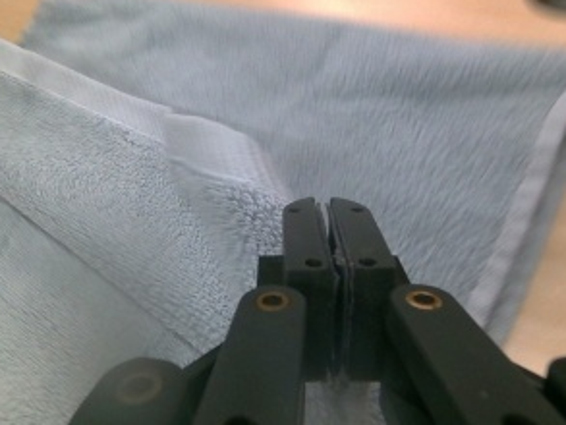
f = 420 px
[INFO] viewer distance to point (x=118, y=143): 197 mm
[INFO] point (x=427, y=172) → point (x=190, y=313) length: 101 mm
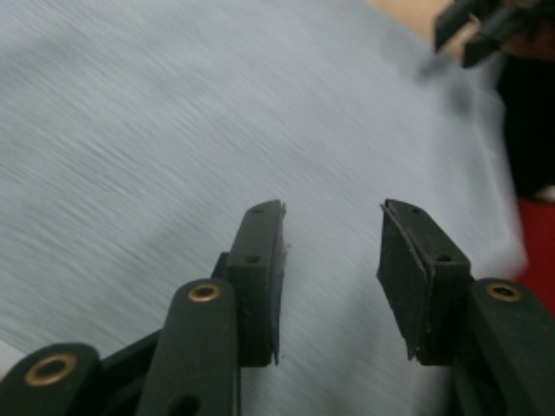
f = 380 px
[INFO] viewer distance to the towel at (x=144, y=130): 177 mm
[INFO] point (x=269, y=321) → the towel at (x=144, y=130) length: 131 mm
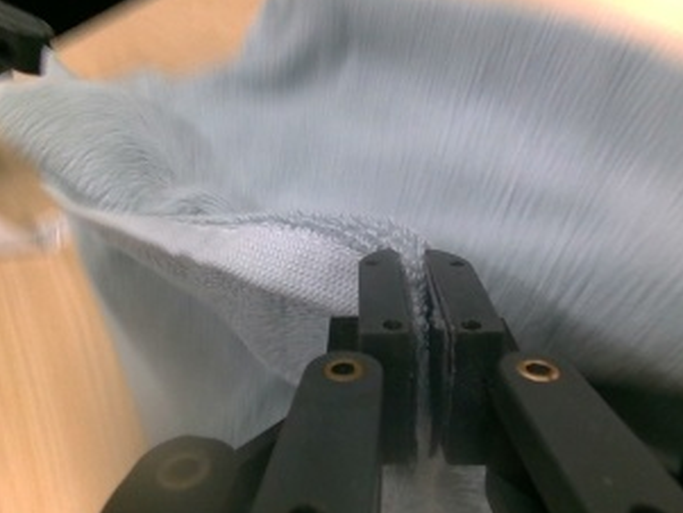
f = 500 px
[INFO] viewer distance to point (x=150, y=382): 199 mm
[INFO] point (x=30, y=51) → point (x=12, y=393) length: 168 mm
